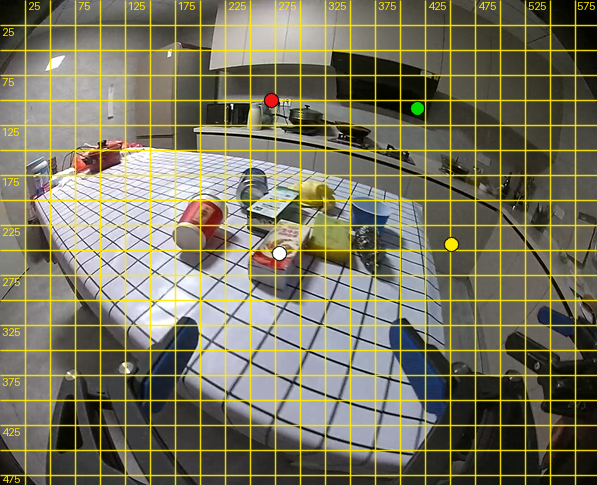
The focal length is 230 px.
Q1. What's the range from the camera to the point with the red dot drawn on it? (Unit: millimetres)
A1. Roughly 2003 millimetres from the viewpoint.

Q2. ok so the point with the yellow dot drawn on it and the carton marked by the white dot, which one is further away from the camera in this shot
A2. The point with the yellow dot drawn on it sits farther back.

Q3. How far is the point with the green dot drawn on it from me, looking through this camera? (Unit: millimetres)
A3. That's 1454 millimetres.

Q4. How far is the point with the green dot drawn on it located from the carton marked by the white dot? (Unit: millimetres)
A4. 2050 millimetres or so.

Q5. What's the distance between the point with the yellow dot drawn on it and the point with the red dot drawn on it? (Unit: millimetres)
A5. Roughly 2224 millimetres.

